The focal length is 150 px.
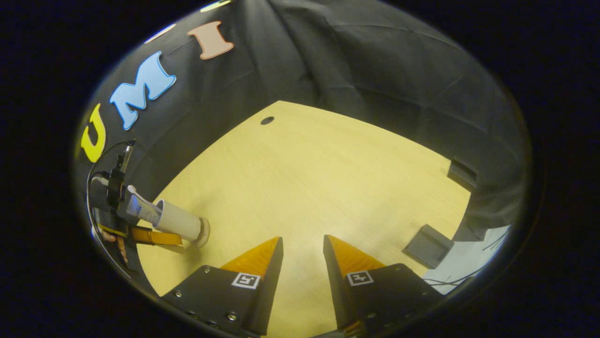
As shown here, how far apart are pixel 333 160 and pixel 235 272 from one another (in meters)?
0.281

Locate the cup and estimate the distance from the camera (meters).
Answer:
(180,224), 0.212 meters

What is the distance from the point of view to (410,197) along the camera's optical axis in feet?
0.660

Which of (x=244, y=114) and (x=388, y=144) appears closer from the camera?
(x=388, y=144)

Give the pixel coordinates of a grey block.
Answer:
(427,245)

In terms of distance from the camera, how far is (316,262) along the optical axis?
19.1 centimetres

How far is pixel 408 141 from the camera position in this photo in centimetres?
27.3

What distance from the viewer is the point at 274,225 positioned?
0.254 meters

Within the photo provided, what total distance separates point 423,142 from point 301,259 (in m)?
0.597

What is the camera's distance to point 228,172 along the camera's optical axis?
0.395 metres

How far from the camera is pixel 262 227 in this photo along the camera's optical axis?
0.256 meters

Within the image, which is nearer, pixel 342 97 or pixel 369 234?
pixel 369 234

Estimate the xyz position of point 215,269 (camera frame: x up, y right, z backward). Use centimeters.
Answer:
(-7.1, -5.5, -6.7)

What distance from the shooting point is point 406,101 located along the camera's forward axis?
1.241 feet

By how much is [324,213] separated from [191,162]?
0.621m

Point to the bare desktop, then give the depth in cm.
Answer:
[328,179], 28.2 cm

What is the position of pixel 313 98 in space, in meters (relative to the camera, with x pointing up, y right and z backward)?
(0.473, 0.072, -0.757)

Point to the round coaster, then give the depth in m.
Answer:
[204,234], 0.267 m

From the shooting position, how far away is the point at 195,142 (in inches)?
21.65

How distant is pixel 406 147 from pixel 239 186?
15.78 inches

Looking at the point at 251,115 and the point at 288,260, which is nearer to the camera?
the point at 288,260
